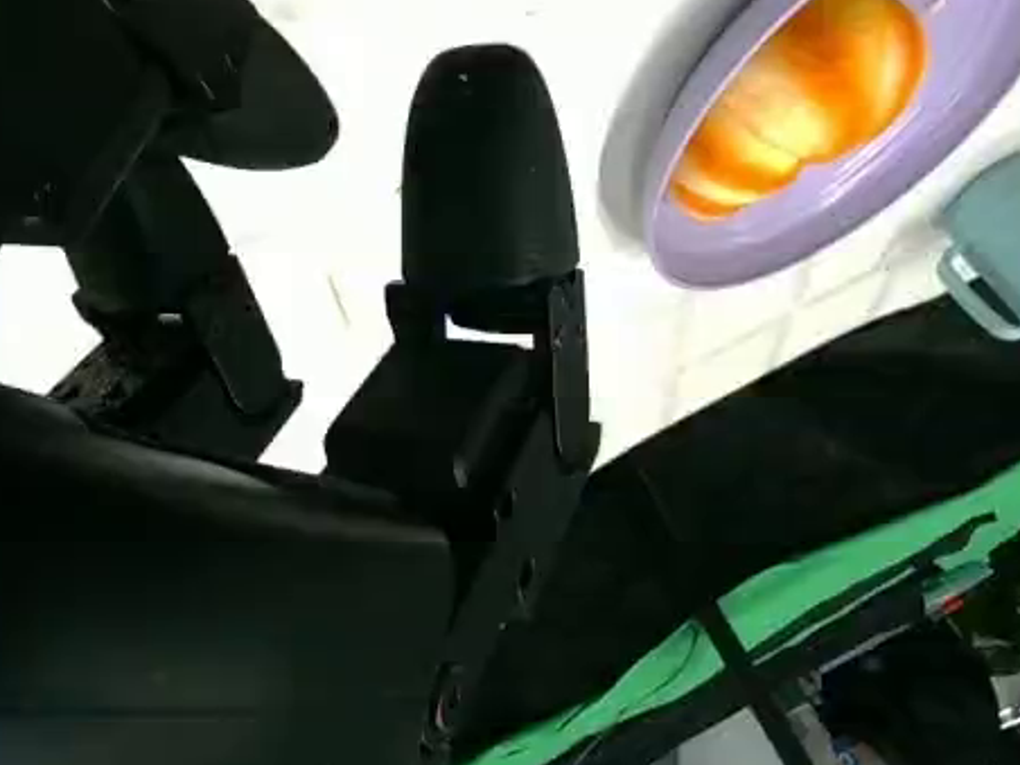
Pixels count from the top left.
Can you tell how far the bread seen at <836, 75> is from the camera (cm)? In this image, the depth of the bread seen at <836, 75> is roughly 29.8 cm.
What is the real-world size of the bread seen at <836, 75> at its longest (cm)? Lengthwise, the bread seen at <836, 75> comes in at around 10.5 cm.
